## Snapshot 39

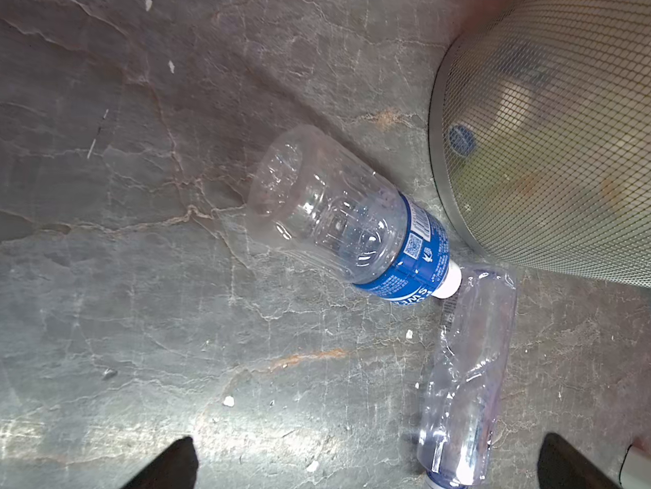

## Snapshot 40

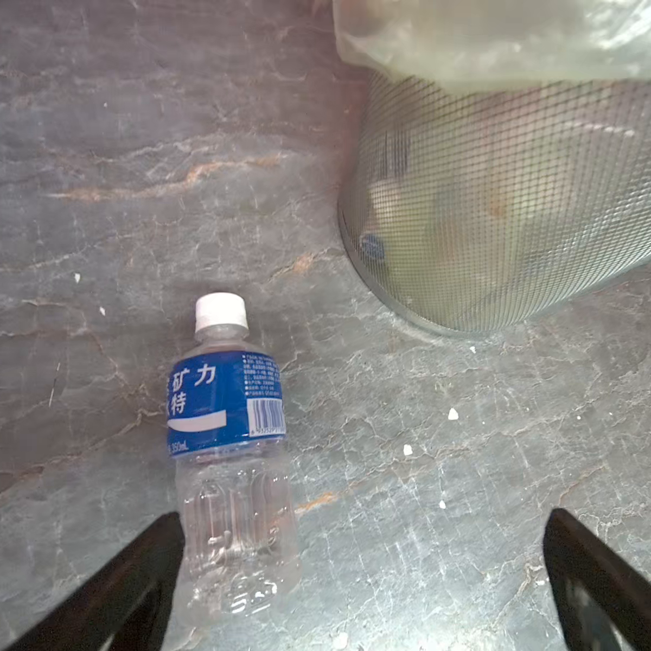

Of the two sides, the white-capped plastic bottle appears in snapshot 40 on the left.
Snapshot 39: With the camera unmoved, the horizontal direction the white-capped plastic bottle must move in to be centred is left.
